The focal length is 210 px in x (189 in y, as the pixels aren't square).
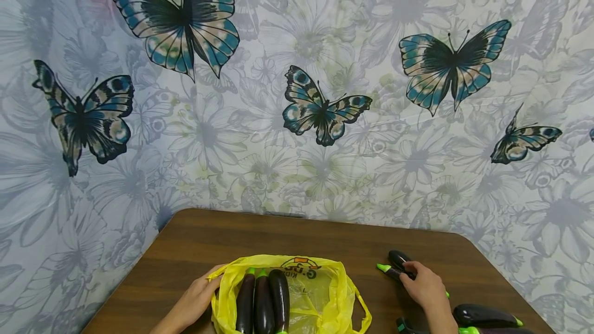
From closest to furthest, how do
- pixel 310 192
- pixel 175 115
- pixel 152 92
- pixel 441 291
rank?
pixel 441 291, pixel 152 92, pixel 175 115, pixel 310 192

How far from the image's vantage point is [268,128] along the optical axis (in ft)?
1.872

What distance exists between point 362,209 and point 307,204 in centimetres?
18.8

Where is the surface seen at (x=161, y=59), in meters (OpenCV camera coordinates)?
(-0.309, -0.271, 0.487)

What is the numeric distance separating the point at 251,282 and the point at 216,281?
97mm

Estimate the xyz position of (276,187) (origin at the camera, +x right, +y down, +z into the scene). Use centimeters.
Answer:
(-7.2, 7.2, 70.4)

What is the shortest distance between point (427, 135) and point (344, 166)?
0.781 feet

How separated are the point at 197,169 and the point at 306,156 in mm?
335

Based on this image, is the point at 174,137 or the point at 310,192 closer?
the point at 174,137

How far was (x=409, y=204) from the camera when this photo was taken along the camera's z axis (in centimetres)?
71.3

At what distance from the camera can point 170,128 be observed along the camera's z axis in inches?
22.73

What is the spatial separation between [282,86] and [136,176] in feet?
1.324

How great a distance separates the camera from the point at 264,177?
651 mm

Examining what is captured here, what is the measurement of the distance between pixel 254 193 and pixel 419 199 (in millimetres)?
538

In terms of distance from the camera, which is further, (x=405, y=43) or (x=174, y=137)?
(x=174, y=137)

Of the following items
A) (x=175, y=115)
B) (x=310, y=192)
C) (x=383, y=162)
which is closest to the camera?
(x=175, y=115)

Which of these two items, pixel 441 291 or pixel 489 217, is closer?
pixel 441 291

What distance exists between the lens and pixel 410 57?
48.5 cm

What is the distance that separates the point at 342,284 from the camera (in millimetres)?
483

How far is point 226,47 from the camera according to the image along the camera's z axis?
47.1 cm

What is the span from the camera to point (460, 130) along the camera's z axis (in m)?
0.591

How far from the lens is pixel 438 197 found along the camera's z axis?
70.2cm

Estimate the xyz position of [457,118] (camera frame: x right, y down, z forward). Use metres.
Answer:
(0.428, -0.144, 0.575)
